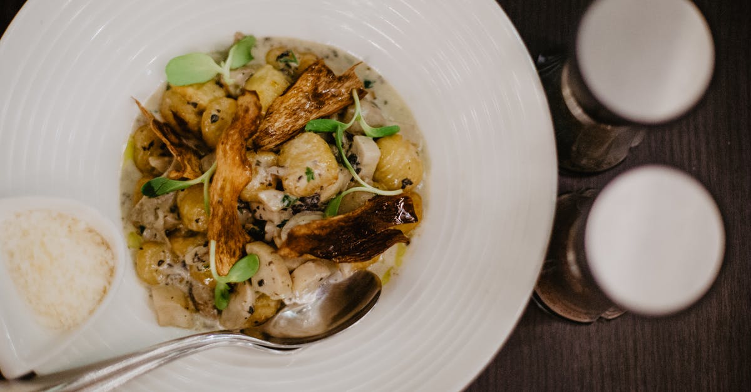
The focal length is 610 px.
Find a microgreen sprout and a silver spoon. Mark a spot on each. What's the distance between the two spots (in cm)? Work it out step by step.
Microgreen sprout: at (338, 140), depth ≈ 27.7 cm
Silver spoon: at (264, 337), depth ≈ 27.6 cm
Gap in the image plane ≈ 9.6 cm
Depth gap = 27.7 - 27.6 = 0.1 cm
Total distance = √(gap in the image plane² + depth gap²) = √(9.6² + 0.1²) = 9.6 cm
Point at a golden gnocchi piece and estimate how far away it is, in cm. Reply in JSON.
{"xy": [307, 165], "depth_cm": 26.7}
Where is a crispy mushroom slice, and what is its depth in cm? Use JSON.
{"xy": [232, 183], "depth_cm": 25.8}
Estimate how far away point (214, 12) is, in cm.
28.7
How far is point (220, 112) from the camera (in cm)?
27.9
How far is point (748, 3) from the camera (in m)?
0.316
